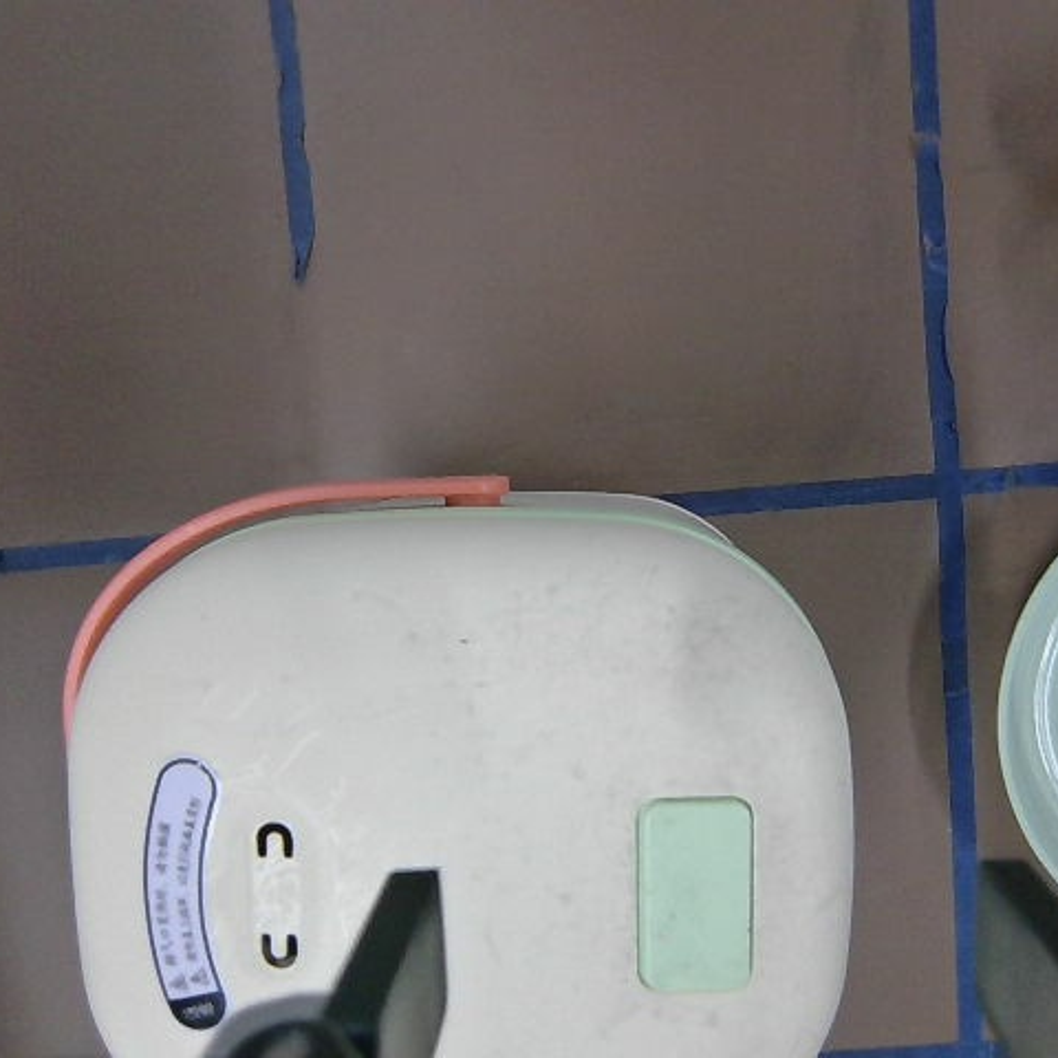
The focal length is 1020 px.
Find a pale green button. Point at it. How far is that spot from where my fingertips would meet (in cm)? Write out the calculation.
Where the fingertips would meet: at (706, 905), depth ~ 16.0 cm
Pale green button: at (695, 838), depth ~ 22.9 cm
Ahead = object depth - fingertip depth = 22.9 - 16.0 = 6.9 cm
Right of the fingertips ~ 0.2 cm
Down from the fingertips ~ 1.1 cm
Distance = sqrt(ahead**2 + right**2 + down**2) = sqrt(6.9**2 + 0.2**2 + 1.1**2) = 7.0 cm
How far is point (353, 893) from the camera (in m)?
0.230
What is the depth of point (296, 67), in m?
0.392
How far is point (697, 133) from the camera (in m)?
0.391
